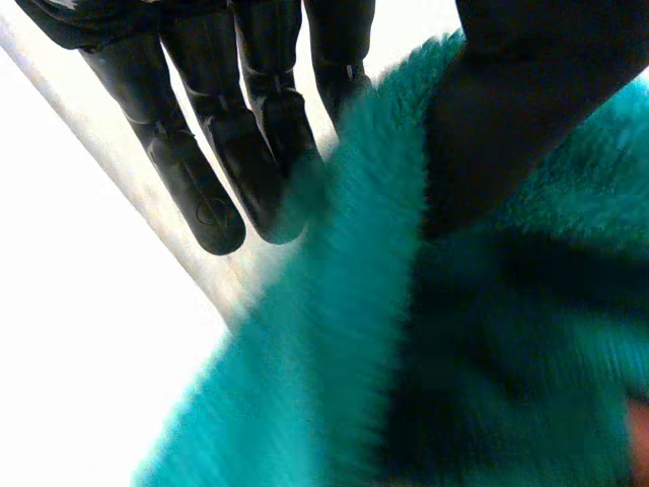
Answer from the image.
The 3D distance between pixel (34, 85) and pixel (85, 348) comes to 32.0 centimetres.
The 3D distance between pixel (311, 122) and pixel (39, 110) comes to 32.0 centimetres.
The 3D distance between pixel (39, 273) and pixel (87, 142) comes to 16.4 centimetres.
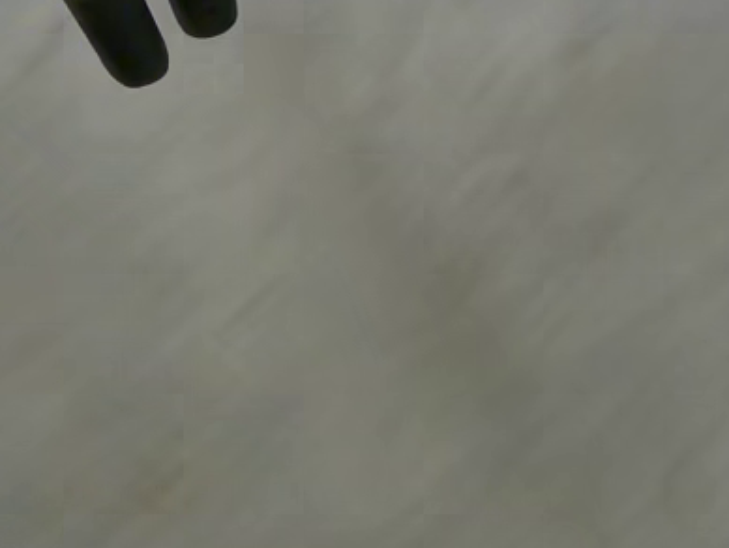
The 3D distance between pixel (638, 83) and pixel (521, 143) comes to 16.0 centimetres.
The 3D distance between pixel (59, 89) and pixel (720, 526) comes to 70.6 centimetres.
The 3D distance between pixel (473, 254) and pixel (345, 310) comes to 13.1 centimetres.
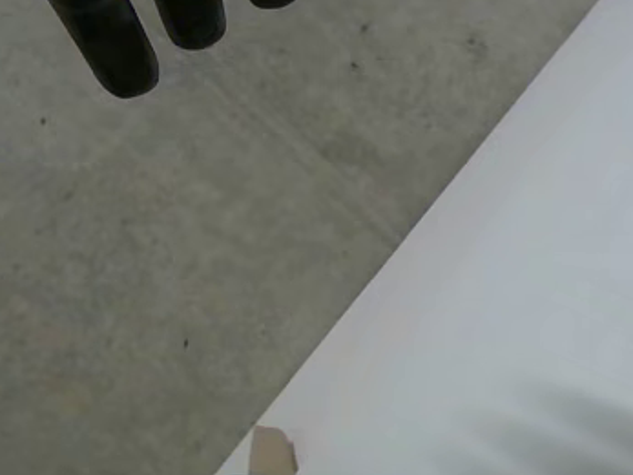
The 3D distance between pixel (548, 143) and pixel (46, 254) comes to 43.8 centimetres.
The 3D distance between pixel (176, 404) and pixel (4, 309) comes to 16.7 centimetres.
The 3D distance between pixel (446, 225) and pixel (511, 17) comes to 26.9 centimetres.
